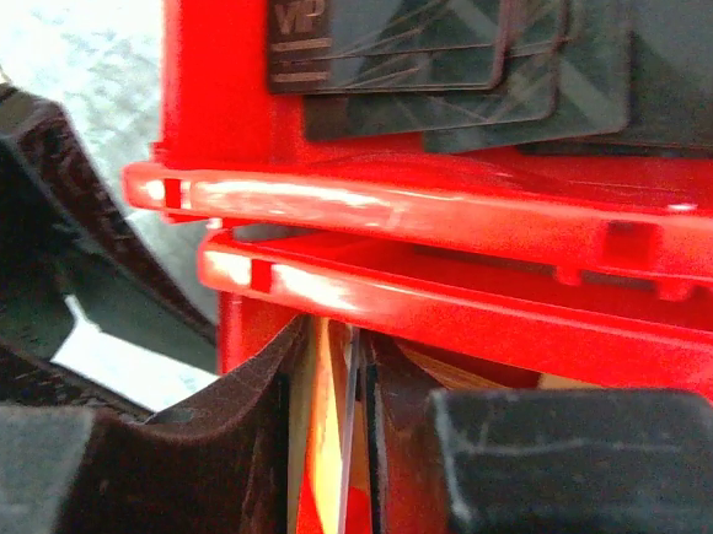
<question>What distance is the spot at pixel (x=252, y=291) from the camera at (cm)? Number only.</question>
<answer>9.8</answer>
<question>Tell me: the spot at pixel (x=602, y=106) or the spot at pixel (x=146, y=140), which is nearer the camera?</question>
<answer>spot at pixel (x=602, y=106)</answer>
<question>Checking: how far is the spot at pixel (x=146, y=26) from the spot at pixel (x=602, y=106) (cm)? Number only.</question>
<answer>18.3</answer>
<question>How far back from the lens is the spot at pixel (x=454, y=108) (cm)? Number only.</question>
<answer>13.7</answer>
